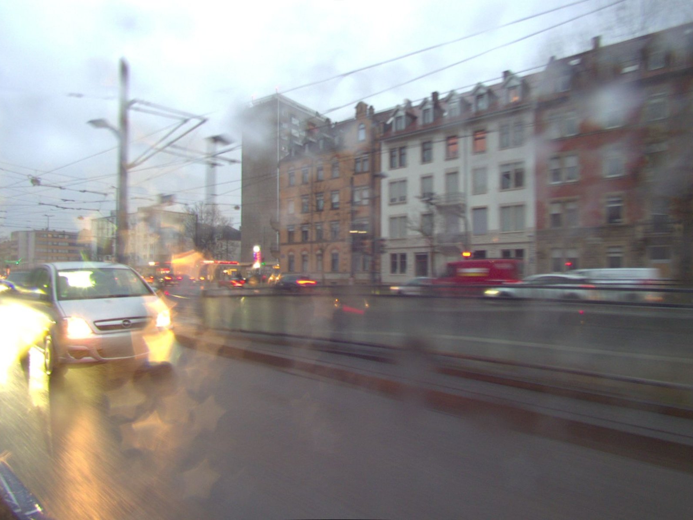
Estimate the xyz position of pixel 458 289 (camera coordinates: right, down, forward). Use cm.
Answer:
(571, 146, 2219)

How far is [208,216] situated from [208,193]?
0.53 m

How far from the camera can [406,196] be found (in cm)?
4290

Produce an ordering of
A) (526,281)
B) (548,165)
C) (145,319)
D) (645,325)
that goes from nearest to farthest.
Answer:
1. (645,325)
2. (145,319)
3. (526,281)
4. (548,165)

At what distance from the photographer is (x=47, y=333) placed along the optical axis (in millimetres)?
6421

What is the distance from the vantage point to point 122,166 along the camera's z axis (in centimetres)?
1421

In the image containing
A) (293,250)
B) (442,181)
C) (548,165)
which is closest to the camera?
(548,165)

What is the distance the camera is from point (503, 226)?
121ft

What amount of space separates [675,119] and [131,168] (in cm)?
1462

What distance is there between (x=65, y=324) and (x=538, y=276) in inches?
637

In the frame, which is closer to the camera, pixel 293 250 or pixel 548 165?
pixel 548 165

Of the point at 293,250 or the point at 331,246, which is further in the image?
the point at 293,250

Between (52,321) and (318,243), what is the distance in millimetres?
43264

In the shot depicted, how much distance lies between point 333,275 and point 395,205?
1060 centimetres

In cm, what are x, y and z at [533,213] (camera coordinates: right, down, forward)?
(1520, -362, 3526)

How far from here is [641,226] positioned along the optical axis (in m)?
29.9

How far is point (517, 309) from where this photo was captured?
1481 cm

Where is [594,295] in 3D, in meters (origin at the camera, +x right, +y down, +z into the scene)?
(8.43, 1.19, 14.83)

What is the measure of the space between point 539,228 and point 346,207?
20.1 m

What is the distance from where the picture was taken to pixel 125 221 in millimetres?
14220

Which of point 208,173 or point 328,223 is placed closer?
point 208,173

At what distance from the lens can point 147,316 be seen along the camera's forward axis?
7168mm

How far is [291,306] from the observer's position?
65.7 ft
